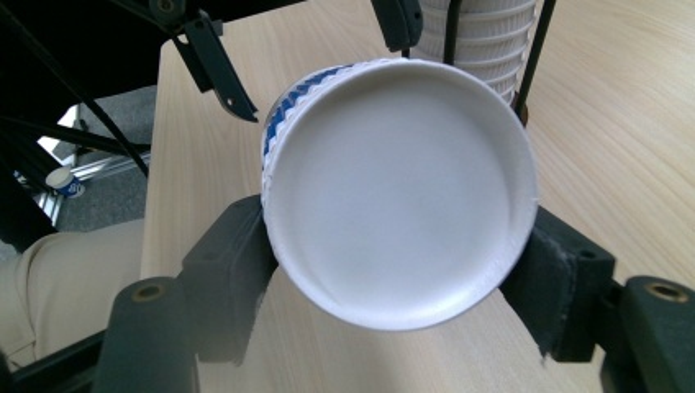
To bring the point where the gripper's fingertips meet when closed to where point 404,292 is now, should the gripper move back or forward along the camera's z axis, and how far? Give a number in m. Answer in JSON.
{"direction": "back", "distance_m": 0.033}

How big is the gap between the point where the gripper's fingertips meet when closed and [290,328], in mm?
128

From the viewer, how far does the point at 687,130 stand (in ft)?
0.863

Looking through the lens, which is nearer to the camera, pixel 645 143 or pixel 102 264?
pixel 645 143

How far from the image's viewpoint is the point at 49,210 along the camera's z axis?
122.0cm

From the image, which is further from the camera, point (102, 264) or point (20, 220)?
point (20, 220)

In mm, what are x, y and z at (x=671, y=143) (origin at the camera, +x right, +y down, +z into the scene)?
(236, -38, 257)

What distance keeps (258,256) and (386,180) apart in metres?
0.033

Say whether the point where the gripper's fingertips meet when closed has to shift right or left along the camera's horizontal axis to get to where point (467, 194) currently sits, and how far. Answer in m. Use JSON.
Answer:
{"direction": "right", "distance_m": 0.018}

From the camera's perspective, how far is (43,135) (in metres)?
1.213

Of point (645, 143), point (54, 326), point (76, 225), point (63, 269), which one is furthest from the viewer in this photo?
point (76, 225)

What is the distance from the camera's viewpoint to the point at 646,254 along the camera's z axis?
209 millimetres

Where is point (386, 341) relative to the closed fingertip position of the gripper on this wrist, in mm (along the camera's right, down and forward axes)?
(13, 75, 86)

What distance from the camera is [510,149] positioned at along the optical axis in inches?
2.95

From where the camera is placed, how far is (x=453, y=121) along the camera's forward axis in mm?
75

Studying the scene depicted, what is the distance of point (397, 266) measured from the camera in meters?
0.079

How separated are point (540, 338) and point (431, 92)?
58 mm

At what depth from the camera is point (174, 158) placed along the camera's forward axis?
1.050 ft

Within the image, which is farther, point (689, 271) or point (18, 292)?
point (18, 292)

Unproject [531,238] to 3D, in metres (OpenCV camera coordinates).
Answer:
(0.042, 0.010, 0.080)

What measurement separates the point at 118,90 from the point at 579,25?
154.8cm

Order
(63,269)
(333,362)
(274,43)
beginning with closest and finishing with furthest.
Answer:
1. (333,362)
2. (63,269)
3. (274,43)

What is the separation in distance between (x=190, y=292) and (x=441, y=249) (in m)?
0.052

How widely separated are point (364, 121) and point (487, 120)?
26mm

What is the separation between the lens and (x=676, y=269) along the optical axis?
0.202 metres

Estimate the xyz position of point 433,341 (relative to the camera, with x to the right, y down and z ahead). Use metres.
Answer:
(0.048, 0.080, 0.195)

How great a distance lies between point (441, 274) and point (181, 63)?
0.454 meters
